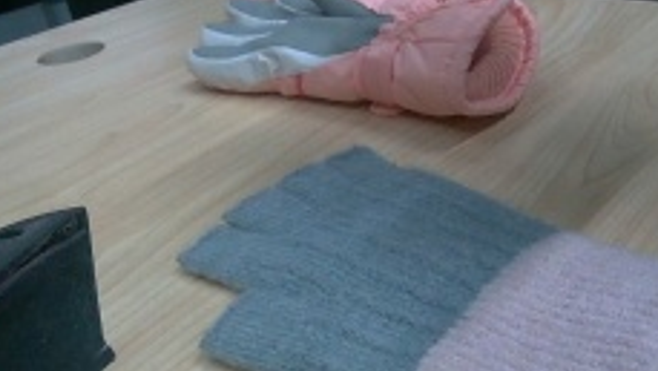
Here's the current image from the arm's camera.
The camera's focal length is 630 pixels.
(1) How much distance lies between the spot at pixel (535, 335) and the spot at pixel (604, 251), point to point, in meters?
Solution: 0.043 meters
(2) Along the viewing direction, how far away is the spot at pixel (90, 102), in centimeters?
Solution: 38.4 centimeters
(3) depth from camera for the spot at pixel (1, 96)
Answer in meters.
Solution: 0.411 meters
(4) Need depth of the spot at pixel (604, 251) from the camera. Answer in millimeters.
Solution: 183 millimeters
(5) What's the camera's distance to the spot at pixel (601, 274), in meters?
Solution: 0.173 meters
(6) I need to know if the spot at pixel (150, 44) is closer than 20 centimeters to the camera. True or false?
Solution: false
